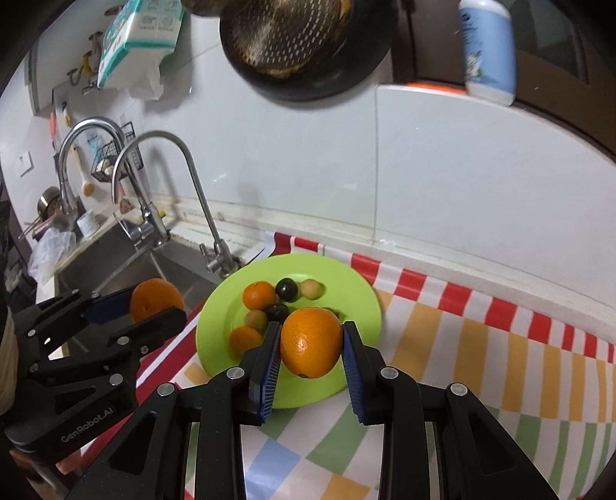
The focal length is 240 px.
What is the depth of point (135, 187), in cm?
40.3
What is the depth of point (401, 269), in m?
0.298
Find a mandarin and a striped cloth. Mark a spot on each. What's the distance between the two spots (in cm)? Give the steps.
Mandarin: pixel (258, 295), depth ≈ 27.2 cm
Striped cloth: pixel (481, 346), depth ≈ 21.7 cm
Difference in the image plane ≈ 27.0 cm
Depth difference = 27.2 − 21.7 = 5.5 cm
Total distance = √(difference in the image plane² + depth difference²) = √(27.0² + 5.5²) = 27.6 cm
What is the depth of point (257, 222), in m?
0.402
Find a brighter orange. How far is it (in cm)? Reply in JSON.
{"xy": [311, 337], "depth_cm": 9.8}
